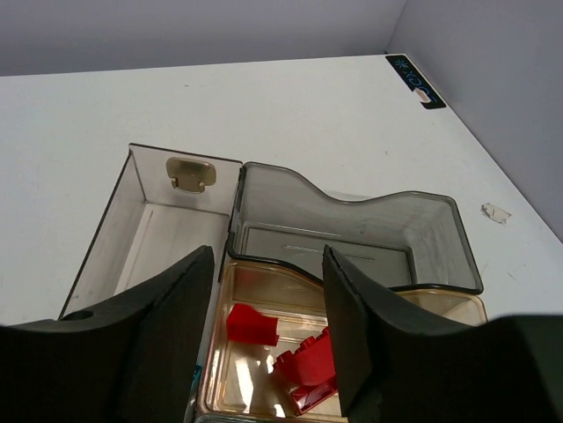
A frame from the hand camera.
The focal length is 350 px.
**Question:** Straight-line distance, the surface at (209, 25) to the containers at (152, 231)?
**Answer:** 0.276 metres

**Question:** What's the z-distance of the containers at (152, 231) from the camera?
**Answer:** 0.273 metres

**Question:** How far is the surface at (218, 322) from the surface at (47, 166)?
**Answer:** 0.222 metres

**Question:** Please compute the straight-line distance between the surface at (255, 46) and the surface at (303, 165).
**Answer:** 0.212 metres

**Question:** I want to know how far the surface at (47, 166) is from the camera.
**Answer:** 0.292 metres

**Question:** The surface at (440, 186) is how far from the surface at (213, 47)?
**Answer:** 0.319 metres

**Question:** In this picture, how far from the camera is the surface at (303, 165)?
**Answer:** 0.341 metres

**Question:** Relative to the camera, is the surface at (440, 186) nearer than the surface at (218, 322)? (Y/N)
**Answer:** N

